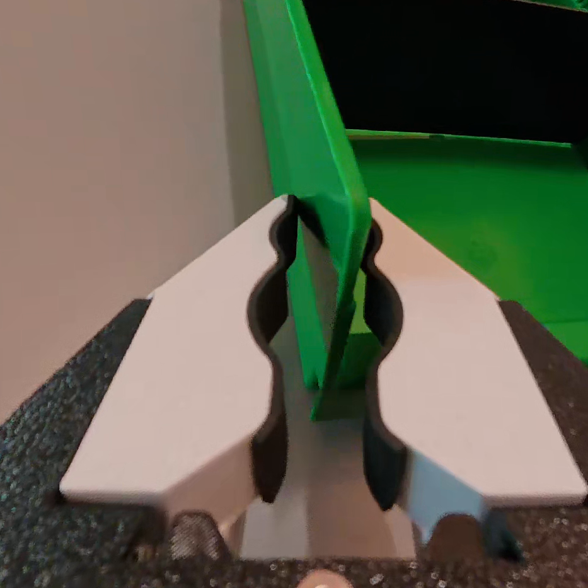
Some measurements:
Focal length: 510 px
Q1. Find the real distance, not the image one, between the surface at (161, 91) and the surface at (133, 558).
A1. 229 mm.

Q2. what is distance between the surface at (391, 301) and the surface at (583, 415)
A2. 38 mm.

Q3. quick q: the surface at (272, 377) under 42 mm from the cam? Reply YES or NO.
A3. NO.

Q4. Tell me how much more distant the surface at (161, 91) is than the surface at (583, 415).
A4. 172 mm.

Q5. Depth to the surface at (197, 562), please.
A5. 57 mm.

